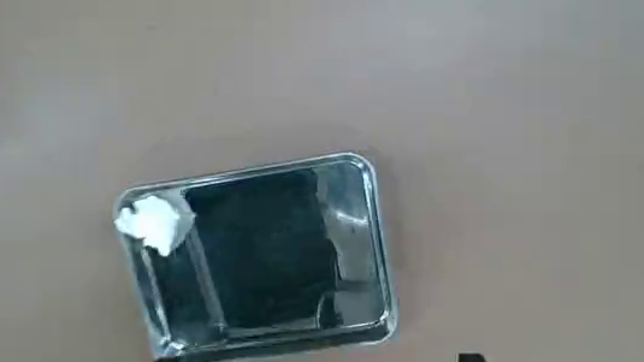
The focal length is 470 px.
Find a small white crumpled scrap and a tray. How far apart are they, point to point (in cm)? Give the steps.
Small white crumpled scrap: at (154, 223), depth ≈ 47.6 cm
Tray: at (258, 259), depth ≈ 48.2 cm
Offset across the image ≈ 11.2 cm
Depth offset = 48.2 - 47.6 = 0.6 cm
Total distance = sqrt(offset across the image^2 + depth offset^2) = sqrt(11.2^2 + 0.6^2) = 11.2 cm
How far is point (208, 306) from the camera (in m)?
0.494
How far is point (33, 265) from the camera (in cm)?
49.2
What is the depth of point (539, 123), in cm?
44.8
